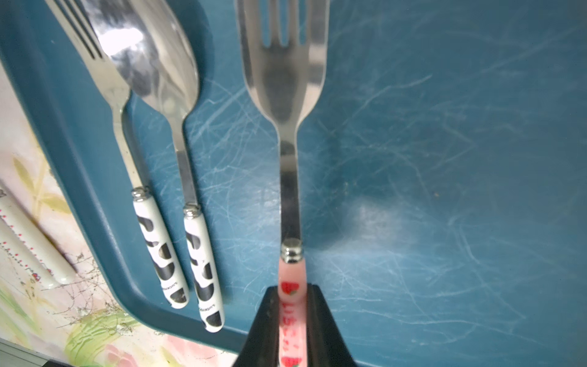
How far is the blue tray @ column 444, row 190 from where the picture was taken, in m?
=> 0.090 meters, roughly.
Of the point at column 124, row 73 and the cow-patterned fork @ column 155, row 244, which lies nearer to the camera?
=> That's the point at column 124, row 73.
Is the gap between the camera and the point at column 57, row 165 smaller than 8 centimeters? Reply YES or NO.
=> NO
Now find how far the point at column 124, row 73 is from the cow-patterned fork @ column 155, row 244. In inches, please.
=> Somewhere around 3.6 inches.
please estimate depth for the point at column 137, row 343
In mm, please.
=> Close to 218 millimeters.
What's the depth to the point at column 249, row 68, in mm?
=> The point at column 249, row 68 sits about 86 millimeters away.
